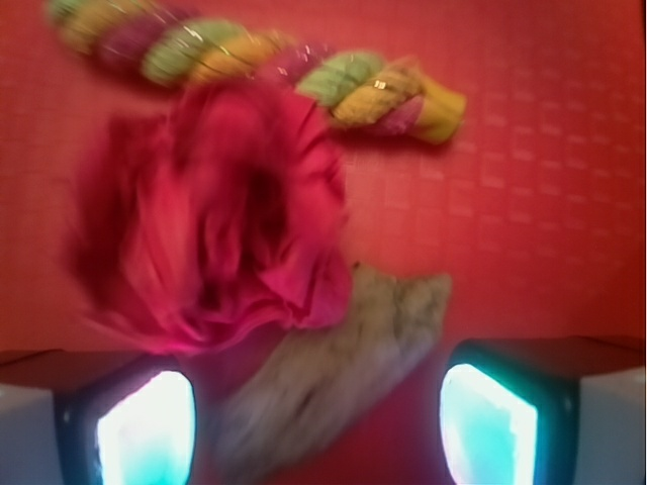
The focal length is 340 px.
<question>Depth estimate for the point at (554, 81), please. [inches] Digits only.</question>
<answer>3.3</answer>
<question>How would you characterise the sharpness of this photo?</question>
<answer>Blurry, particularly on the left</answer>
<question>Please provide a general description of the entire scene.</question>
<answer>A crumpled, deep pink object lies on a red, textured surface, between a twisted multicoloured rope in green, yellow and purple above it and a rough, beige, elongated piece below it. Two dark gripper fingers with bright, bluish-green glowing areas are visible at the bottom corners.</answer>
<question>Estimate how far from the lens the point at (345, 373) is. [inches] Digits only.</question>
<answer>2.7</answer>
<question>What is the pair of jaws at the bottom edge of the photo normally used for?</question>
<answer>Grasping and holding objects</answer>
